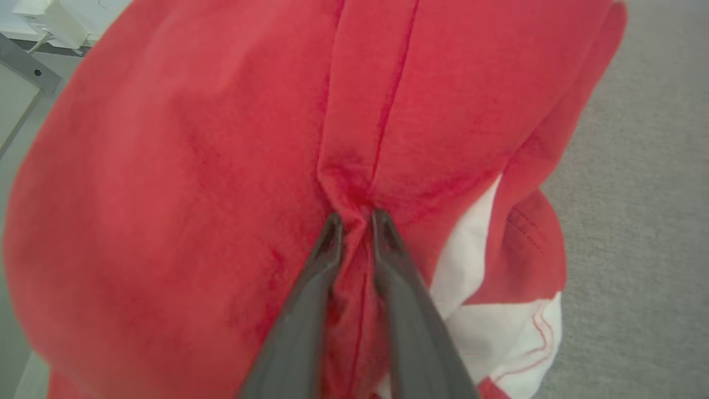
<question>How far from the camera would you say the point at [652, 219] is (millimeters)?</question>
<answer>The point at [652, 219] sits about 121 millimeters away.</answer>
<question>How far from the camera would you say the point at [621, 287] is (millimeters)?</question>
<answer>The point at [621, 287] sits about 112 millimeters away.</answer>
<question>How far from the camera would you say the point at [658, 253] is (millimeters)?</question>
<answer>The point at [658, 253] sits about 116 millimeters away.</answer>
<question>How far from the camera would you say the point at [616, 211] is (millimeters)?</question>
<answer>The point at [616, 211] sits about 123 millimeters away.</answer>
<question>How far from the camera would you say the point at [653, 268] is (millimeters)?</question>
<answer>The point at [653, 268] sits about 114 millimeters away.</answer>
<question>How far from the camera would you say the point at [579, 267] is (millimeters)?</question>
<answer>The point at [579, 267] sits about 115 millimeters away.</answer>
